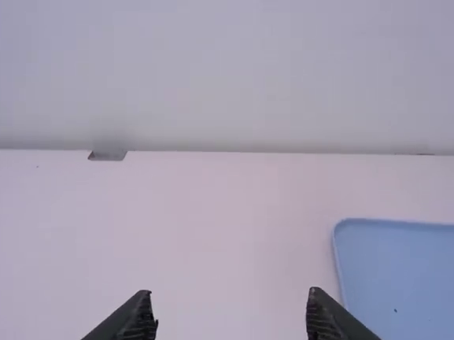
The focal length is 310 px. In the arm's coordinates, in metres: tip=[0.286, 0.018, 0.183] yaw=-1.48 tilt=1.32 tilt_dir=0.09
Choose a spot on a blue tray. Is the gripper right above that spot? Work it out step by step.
Blue tray: at (408, 275)
Spot straight below the gripper: below the image
Gap right in the image: about 0.207 m
Gap up in the image: about 0.159 m
Image right, in the arm's axes = (cos(yaw), sin(yaw)) = (cos(-1.48), sin(-1.48)) = (0.091, -0.996)
Image up, in the arm's axes = (-sin(yaw), cos(yaw)) = (0.996, 0.091)
Move = gap right * image right + gap up * image up = 0.207 * (0.091, -0.996) + 0.159 * (0.996, 0.091) = (0.177, -0.192) m
Target = tip + move = (0.286, 0.018) + (0.177, -0.192) = (0.463, -0.174) m
Distance to move = sqrt(0.177^2 + (-0.192)^2) = 0.261 m
Lined up (within 0.02 m)? 0.261 >= 0.02, so no
